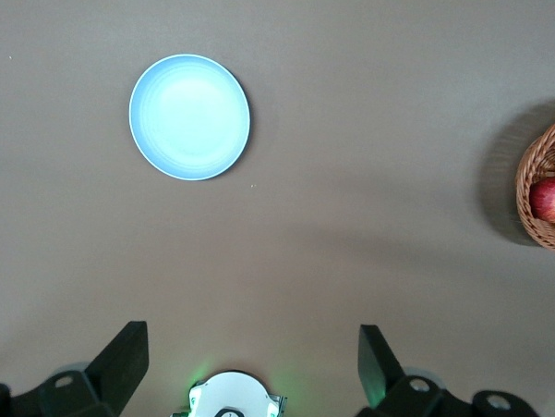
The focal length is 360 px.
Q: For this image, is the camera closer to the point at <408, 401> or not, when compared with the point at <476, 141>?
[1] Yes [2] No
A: 1
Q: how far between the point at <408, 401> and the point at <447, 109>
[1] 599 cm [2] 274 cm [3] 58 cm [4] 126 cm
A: 3
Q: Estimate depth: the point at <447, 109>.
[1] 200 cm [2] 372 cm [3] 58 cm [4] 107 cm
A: 3
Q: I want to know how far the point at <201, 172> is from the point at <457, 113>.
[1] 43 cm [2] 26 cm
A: 1
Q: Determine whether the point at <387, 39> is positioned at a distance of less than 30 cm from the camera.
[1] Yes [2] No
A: 2
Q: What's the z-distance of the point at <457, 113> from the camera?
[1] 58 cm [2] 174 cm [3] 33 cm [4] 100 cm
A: 1
